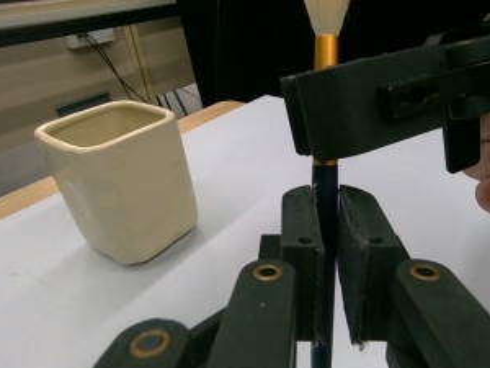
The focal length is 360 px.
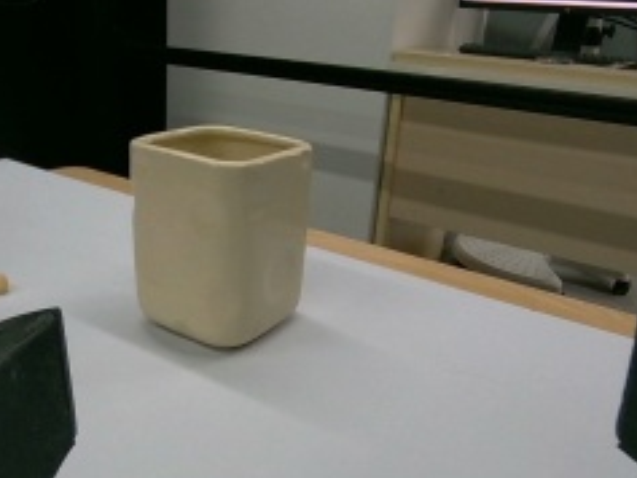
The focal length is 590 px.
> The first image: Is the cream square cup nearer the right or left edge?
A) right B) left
B)
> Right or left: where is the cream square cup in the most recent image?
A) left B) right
A)
